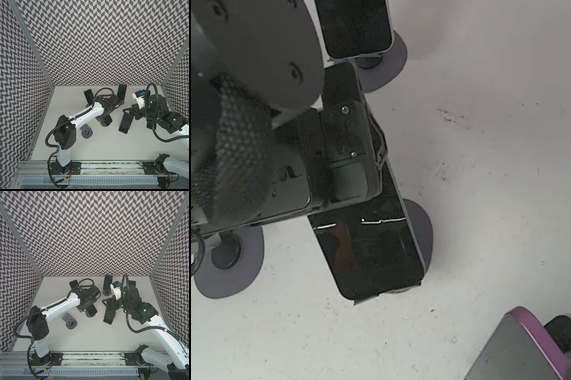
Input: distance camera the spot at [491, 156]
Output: approximately 42.3 cm
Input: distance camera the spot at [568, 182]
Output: approximately 39.5 cm
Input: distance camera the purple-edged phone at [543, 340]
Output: approximately 20.4 cm
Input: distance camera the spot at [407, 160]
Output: approximately 44.5 cm
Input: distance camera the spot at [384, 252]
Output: approximately 33.1 cm
